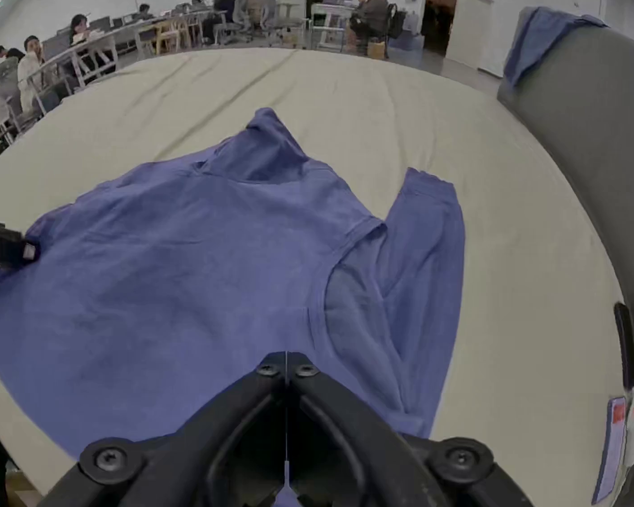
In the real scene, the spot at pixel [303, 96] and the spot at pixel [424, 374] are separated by 568 millimeters, point to point.
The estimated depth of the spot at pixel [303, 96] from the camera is 506 millimeters.
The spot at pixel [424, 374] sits 161 millimeters from the camera.
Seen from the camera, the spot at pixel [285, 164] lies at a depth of 307 millimeters.
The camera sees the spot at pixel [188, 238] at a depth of 227 millimeters.
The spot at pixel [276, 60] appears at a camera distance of 725 millimeters.
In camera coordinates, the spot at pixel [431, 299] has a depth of 192 millimeters.
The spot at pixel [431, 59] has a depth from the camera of 4105 millimeters.
